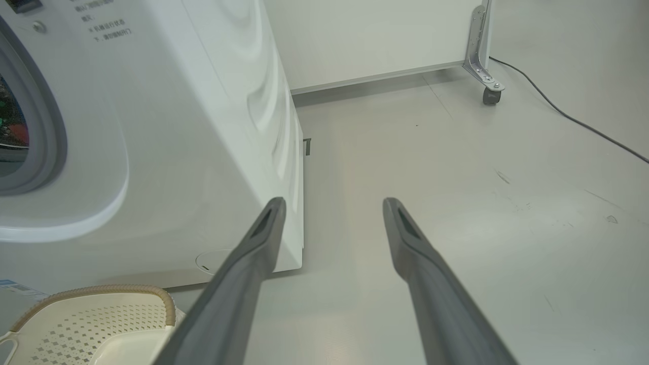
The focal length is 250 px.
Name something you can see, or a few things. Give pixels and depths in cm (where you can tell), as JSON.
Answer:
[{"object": "grey floor", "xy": [456, 168], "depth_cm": 57.3}, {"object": "washing machine", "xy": [177, 126], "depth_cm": 22.7}, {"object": "caster", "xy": [489, 94], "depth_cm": 68.7}, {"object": "basket", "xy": [101, 290], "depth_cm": 35.9}, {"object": "black cable", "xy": [573, 119]}]

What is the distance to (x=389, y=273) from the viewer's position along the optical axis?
1.435ft

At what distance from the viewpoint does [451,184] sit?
21.40 inches

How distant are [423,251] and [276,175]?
0.340 meters

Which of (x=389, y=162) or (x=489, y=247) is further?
(x=389, y=162)

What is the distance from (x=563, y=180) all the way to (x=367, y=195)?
15.83 inches

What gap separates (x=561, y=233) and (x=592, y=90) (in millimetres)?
565

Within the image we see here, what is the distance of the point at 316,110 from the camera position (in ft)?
2.927

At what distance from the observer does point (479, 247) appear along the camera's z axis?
436mm

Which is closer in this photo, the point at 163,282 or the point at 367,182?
the point at 163,282

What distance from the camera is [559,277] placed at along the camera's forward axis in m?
0.374

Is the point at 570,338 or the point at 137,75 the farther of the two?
the point at 570,338

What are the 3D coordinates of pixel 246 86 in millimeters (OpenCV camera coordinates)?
(-105, -156, 331)

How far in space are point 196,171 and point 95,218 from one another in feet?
0.588

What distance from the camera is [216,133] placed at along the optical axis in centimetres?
23.7

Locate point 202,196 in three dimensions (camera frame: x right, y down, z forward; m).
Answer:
(-0.145, -0.007, 0.295)

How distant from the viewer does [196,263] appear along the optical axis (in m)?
0.408

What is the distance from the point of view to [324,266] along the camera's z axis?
476 mm
